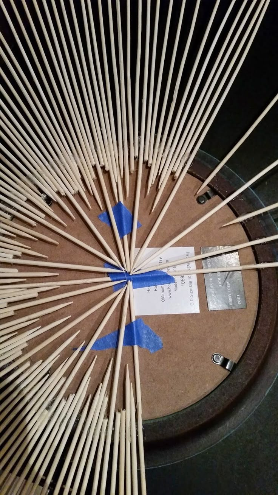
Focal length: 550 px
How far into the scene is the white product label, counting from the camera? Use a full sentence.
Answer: The photo places the white product label at a depth of 56.5 cm.
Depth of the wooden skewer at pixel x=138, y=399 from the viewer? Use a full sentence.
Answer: The estimated depth of the wooden skewer at pixel x=138, y=399 from the camera is 51.2 cm.
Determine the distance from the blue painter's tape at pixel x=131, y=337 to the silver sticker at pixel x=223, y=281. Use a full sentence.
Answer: The blue painter's tape at pixel x=131, y=337 and the silver sticker at pixel x=223, y=281 sit about 11.1 cm from each other.
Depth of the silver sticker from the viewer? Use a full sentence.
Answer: From where the picture was taken, the silver sticker is about 57.0 cm away.
